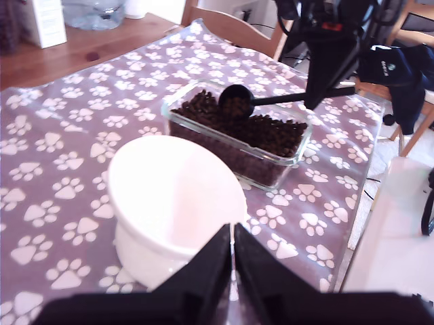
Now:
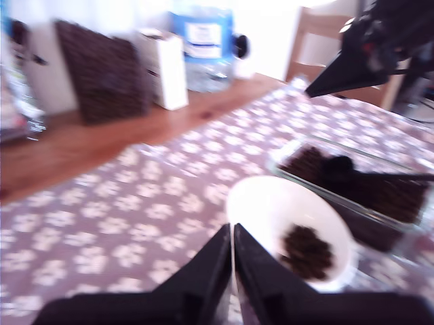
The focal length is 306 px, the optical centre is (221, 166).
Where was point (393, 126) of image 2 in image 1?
[281, 75]
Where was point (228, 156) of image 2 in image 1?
[118, 102]
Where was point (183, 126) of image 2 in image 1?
[62, 68]
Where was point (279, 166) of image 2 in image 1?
[174, 111]
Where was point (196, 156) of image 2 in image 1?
[79, 102]
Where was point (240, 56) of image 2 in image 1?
out of view
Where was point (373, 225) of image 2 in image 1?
[259, 162]
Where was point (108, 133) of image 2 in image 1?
out of view
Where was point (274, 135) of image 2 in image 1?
[170, 81]
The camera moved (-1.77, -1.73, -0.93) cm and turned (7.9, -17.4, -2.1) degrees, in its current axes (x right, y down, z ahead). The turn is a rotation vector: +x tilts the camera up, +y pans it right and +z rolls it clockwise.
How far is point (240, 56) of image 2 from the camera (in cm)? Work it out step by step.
Same point in image 1: out of view, so can't triangulate
Estimated depth ≈ 82.7 cm
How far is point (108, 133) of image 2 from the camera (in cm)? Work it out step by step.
Same point in image 1: out of view, so can't triangulate
Estimated depth ≈ 59.9 cm
